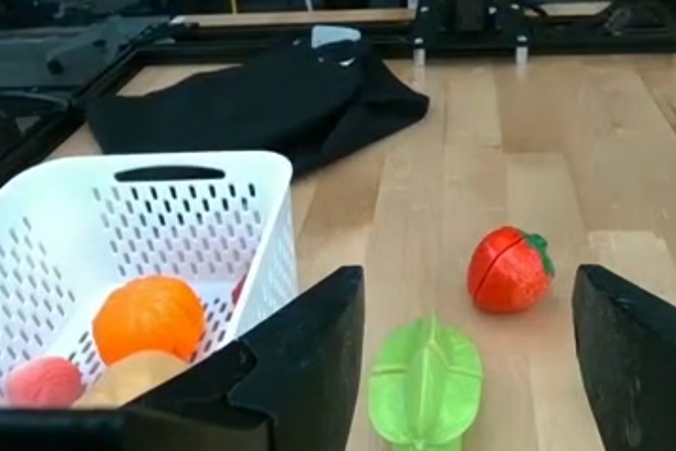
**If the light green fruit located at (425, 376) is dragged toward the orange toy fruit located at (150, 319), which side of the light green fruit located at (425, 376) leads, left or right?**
Left

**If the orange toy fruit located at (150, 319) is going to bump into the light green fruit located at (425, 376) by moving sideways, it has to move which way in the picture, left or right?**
Right

